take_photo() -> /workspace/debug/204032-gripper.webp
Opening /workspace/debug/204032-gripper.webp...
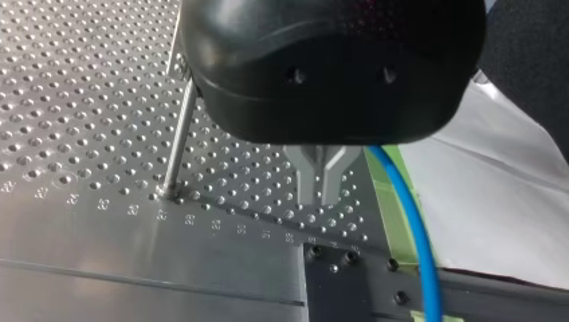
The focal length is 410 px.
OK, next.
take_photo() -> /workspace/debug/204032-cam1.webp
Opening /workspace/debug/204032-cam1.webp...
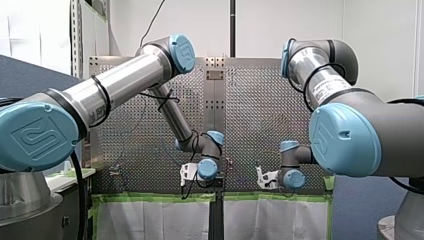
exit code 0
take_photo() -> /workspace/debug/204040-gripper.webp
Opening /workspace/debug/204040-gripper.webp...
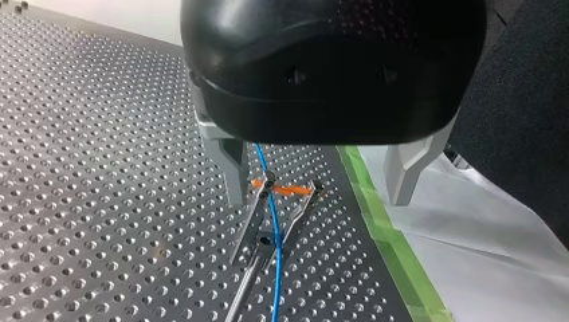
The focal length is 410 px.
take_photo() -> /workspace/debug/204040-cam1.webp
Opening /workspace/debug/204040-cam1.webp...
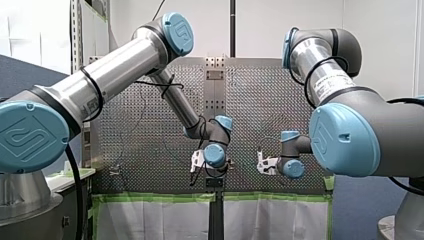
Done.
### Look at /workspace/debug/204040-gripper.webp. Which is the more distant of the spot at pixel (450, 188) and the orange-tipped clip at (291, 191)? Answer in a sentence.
Measured from the camera, the farther of the spot at pixel (450, 188) and the orange-tipped clip at (291, 191) is the spot at pixel (450, 188).

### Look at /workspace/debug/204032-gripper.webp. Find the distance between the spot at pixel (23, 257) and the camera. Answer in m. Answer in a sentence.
Along the camera's viewing axis, the spot at pixel (23, 257) is 0.244 metres out.

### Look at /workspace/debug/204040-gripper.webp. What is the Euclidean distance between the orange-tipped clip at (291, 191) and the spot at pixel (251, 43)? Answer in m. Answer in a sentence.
Going straight from the orange-tipped clip at (291, 191) to the spot at pixel (251, 43) covers 0.138 metres.

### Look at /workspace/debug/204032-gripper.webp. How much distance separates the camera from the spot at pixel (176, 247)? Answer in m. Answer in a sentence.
Seen from the camera, the spot at pixel (176, 247) lies at a depth of 0.285 metres.

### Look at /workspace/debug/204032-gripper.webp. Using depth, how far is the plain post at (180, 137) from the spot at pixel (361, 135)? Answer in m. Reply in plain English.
Straight-line distance, the plain post at (180, 137) to the spot at pixel (361, 135): 0.205 metres.

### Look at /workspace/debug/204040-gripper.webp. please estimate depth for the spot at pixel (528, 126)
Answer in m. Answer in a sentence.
The spot at pixel (528, 126) is at a depth of 0.747 metres.

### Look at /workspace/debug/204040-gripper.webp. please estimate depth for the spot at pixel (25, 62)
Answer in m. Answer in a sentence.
The spot at pixel (25, 62) lies at roughly 0.541 metres from the camera.

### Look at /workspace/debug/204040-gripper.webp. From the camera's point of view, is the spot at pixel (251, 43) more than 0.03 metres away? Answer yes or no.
Yes

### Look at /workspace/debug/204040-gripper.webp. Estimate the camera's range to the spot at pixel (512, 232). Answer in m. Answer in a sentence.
The camera sees the spot at pixel (512, 232) at a depth of 0.638 metres.

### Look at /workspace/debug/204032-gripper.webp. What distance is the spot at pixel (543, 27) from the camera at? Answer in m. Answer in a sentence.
From where the picture was taken, the spot at pixel (543, 27) is about 0.712 metres away.

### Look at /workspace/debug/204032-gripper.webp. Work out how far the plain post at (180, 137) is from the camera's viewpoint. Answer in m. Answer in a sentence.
The photo places the plain post at (180, 137) at a depth of 0.277 metres.

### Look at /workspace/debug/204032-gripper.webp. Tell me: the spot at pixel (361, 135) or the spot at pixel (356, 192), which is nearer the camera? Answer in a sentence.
Looking at the spot at pixel (361, 135) and the spot at pixel (356, 192), what sits nearer the lens is the spot at pixel (361, 135).

